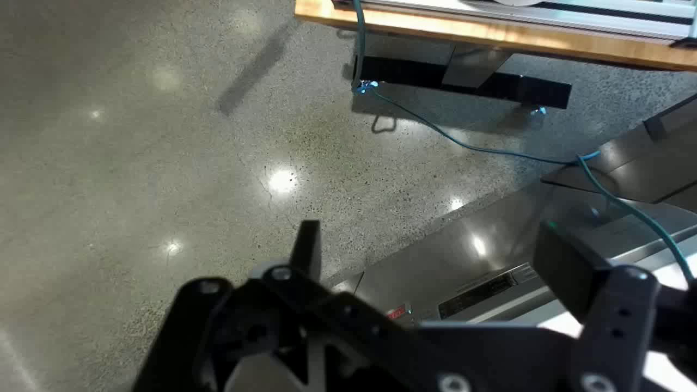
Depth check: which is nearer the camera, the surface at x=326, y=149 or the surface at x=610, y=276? surface at x=610, y=276
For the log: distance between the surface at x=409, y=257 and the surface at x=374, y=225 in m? 0.27
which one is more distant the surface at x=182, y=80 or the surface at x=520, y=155 surface at x=182, y=80
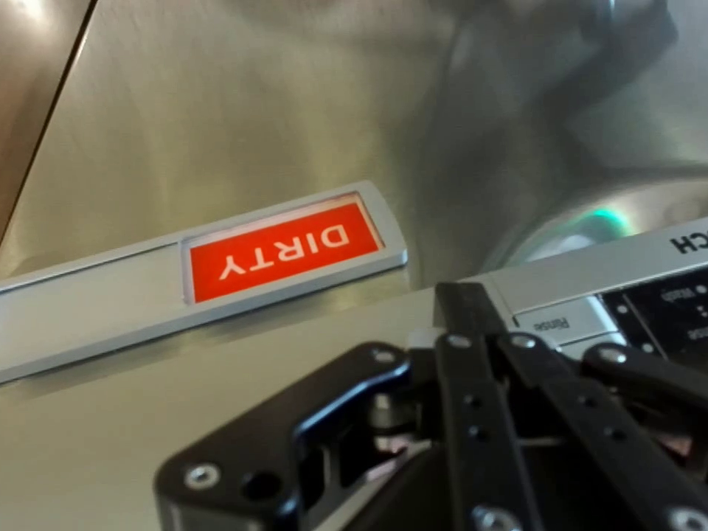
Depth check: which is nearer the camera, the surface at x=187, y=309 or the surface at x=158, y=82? surface at x=187, y=309
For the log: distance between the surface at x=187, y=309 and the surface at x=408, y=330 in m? 0.08
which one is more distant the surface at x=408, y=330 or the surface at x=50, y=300 surface at x=50, y=300
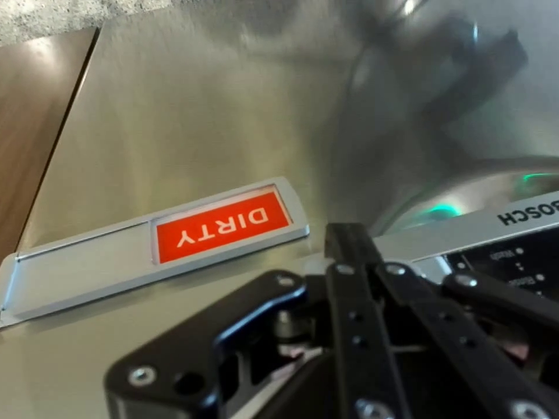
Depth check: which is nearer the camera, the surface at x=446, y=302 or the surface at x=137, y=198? surface at x=446, y=302
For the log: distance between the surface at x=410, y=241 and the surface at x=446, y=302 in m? 0.11
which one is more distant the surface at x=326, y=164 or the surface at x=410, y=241 surface at x=326, y=164
